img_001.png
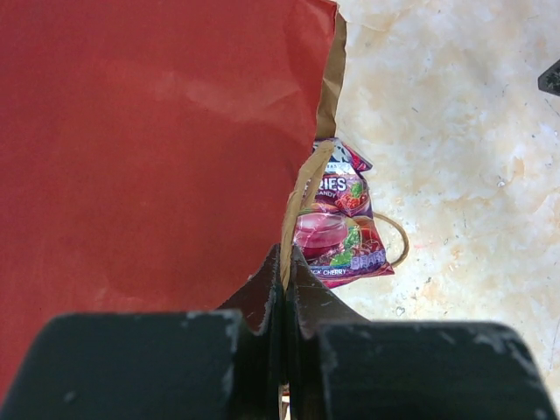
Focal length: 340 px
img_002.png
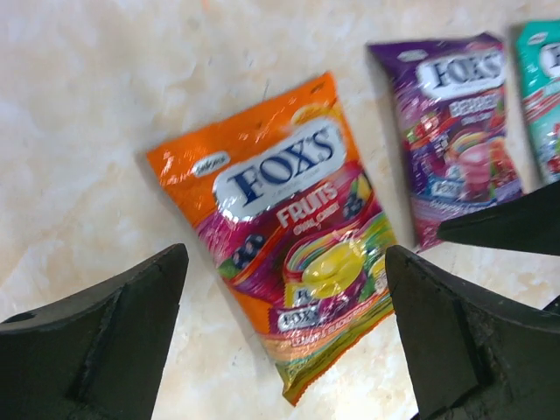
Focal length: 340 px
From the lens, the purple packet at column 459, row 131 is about 10.4 inches away.
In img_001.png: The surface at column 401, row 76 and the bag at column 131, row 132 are 10.9 inches apart.
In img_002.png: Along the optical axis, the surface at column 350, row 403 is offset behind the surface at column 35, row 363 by 7.8 inches.
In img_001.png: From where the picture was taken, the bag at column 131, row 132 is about 7.7 inches away.
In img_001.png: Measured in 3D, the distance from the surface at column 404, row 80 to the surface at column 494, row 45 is 4.2 inches.
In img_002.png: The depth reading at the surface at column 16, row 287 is 6.9 inches.
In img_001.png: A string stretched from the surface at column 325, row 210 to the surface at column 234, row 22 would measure 6.4 inches.
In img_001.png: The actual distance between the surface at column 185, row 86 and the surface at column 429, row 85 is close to 10.4 inches.
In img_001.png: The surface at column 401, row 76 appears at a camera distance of 13.8 inches.
